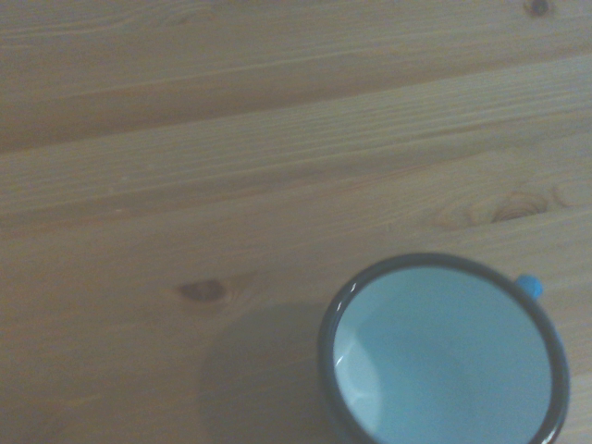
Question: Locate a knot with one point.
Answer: <202, 290>

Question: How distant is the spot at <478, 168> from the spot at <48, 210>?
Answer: 9.7 inches

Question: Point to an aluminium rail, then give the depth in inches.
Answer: The camera can't see the aluminium rail from here.

